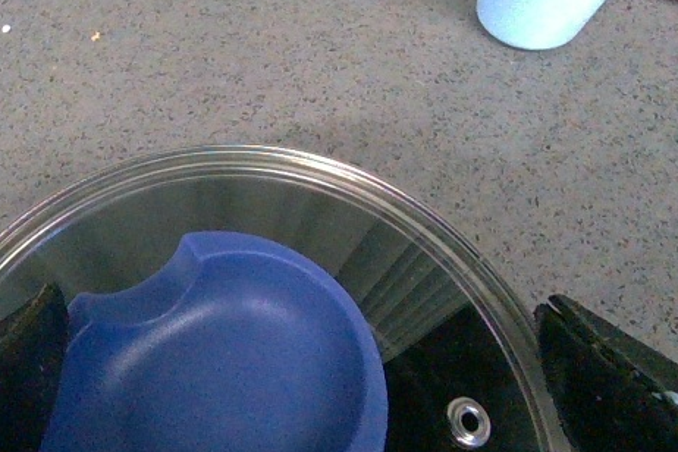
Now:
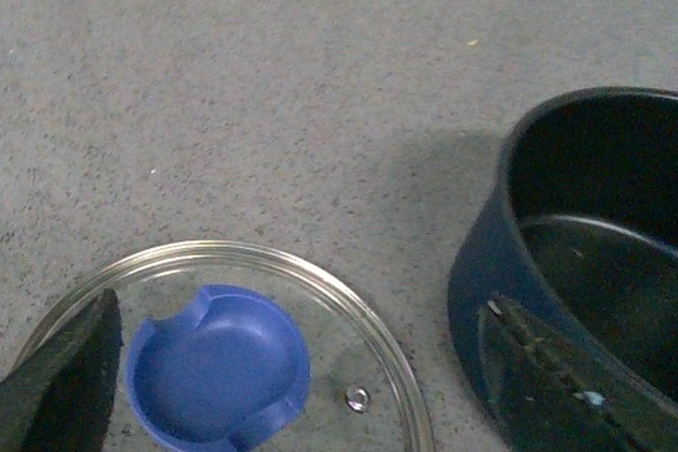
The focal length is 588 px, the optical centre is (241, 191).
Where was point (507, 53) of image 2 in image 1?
[135, 19]
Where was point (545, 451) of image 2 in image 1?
on the gripper
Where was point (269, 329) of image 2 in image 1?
moved
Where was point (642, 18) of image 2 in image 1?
out of view
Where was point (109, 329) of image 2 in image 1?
on the gripper
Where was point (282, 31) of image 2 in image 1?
out of view
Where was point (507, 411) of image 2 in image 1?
on the gripper
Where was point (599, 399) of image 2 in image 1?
on the gripper
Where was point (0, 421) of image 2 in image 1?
on the gripper
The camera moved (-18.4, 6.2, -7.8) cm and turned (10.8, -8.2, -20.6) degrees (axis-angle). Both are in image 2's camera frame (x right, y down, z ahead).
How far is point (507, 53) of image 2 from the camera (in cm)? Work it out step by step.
In image 1: (135, 19)
Lens distortion: small
Without the rotation = (135, 19) rotated by (-10.8, 8.2, 20.6) degrees = (266, 123)
Disparity in x = 266 - 507 = -241 px
Pixels from centre = 266 - 241 = 25 px
Depth = (focal length · move right - pixels from centre · move ahead) / disparity = (588 · (-18.4) - 25 · (-7.8)) / (-241) = (-10819.2 - (-195)) / (-241) = -10624.2 / (-241) = 44.1 cm
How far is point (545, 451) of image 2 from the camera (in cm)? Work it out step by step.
In image 1: it moves with the camera, so can't triangulate
Estimated depth ≈ 8.2 cm
